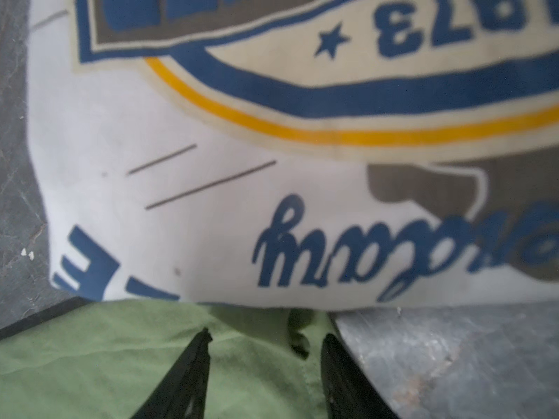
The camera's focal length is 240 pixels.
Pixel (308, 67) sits 53 mm from the camera.
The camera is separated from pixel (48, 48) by 59 mm.
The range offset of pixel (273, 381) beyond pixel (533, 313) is 28 mm.
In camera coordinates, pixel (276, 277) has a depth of 59 mm.
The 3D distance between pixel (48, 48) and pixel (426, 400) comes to 177 mm.
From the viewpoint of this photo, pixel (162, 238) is 59 mm away.
